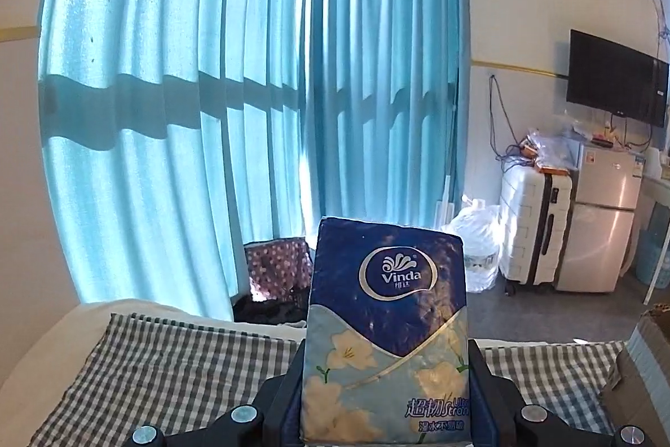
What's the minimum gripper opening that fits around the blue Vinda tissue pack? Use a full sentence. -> The blue Vinda tissue pack is roughly 4.7 cm across.
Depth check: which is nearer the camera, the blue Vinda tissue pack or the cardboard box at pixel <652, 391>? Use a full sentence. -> Looking at the blue Vinda tissue pack and the cardboard box at pixel <652, 391>, the camera sits closer to the blue Vinda tissue pack.
